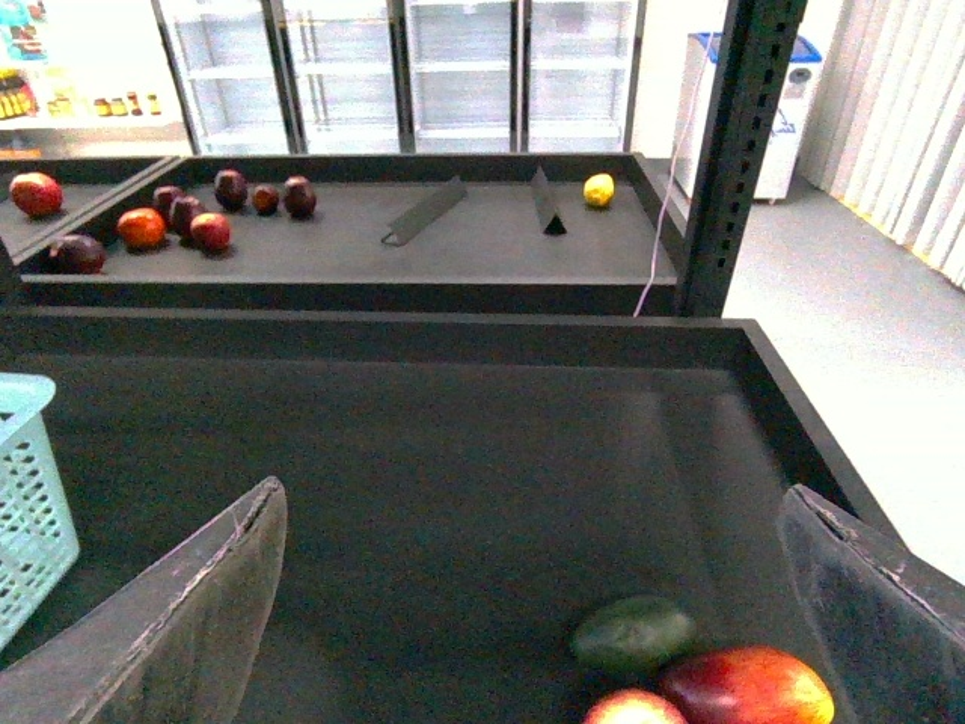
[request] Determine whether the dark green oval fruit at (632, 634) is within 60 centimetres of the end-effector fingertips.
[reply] yes
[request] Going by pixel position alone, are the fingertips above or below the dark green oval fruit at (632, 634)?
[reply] above
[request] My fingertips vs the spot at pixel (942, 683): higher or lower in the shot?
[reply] higher
